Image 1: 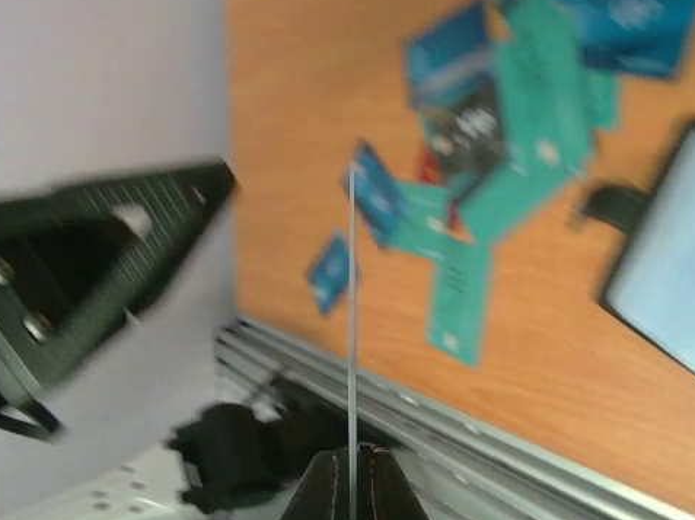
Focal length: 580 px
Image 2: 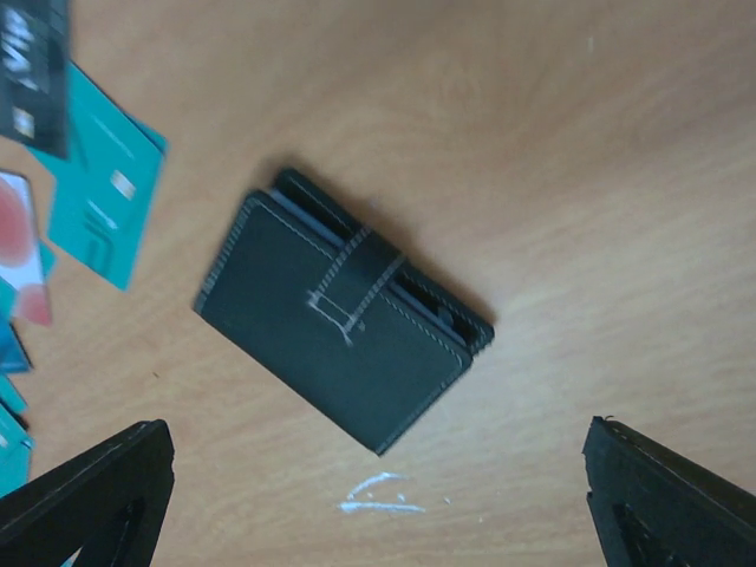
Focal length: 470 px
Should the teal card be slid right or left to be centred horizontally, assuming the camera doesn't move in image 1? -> Left
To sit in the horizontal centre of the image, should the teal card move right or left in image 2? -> Right
